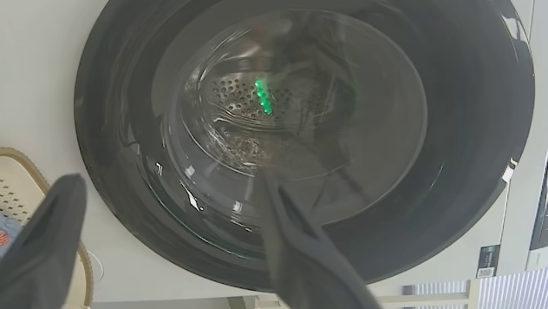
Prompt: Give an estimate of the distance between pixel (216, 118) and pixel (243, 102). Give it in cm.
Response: Estimated: 4.0 cm.

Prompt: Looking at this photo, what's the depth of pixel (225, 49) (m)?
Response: That's 0.458 m.

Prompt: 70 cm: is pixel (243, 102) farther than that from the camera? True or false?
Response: False.

